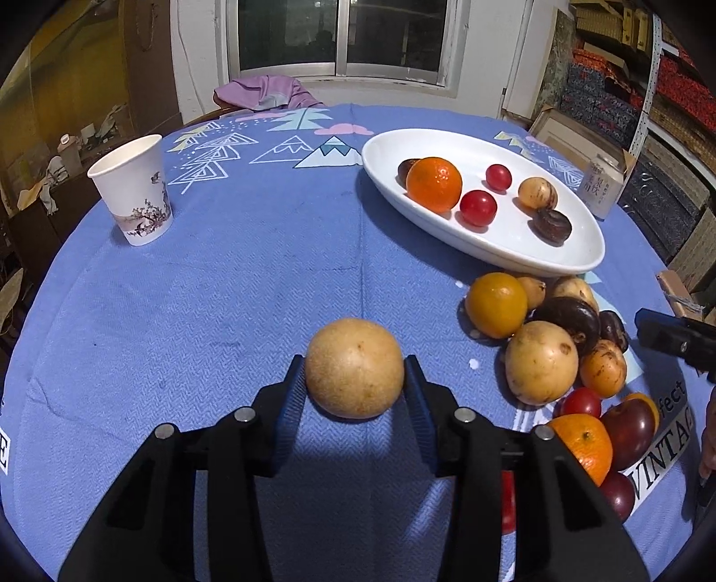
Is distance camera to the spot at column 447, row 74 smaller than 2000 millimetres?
yes
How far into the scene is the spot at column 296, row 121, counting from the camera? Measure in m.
0.385 metres
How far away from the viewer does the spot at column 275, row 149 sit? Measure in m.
0.313 metres
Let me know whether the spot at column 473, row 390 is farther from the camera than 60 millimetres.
yes
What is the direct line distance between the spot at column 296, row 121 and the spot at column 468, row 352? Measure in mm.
431 millimetres
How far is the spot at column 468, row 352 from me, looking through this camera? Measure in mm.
146 millimetres
